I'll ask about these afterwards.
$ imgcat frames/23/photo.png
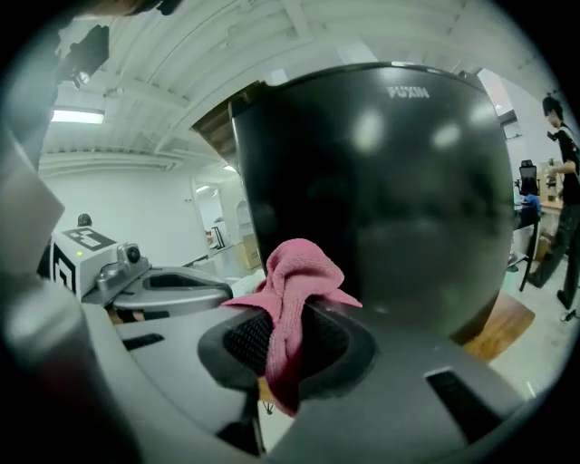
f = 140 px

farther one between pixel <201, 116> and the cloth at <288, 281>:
pixel <201, 116>
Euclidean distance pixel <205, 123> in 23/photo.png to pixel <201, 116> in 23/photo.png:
0.30 m
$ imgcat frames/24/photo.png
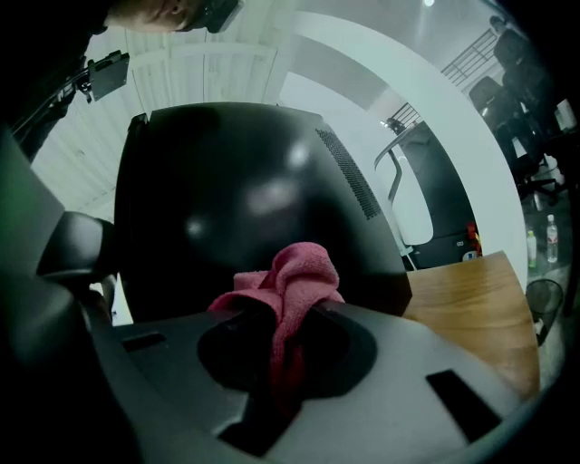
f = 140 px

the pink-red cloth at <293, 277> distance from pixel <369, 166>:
1.47 m
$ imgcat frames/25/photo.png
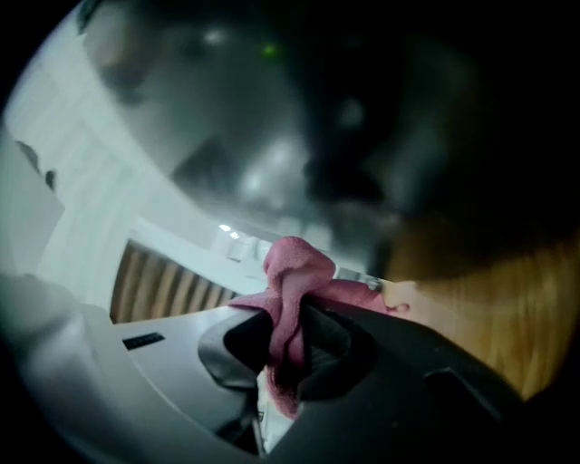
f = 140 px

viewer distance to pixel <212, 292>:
2.03 m
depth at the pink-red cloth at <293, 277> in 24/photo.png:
0.10 m
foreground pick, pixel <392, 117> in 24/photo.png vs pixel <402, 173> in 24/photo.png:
pixel <402, 173> in 24/photo.png
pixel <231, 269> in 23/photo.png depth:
2.23 m
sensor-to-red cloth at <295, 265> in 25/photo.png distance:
0.10 m
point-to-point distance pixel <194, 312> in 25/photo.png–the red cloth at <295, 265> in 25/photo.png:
2.56 m
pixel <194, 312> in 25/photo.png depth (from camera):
1.72 m
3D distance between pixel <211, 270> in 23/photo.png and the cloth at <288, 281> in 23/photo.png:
2.80 m
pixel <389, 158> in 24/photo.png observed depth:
0.89 m
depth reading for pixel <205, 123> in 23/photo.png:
1.69 m
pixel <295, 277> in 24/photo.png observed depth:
0.10 m
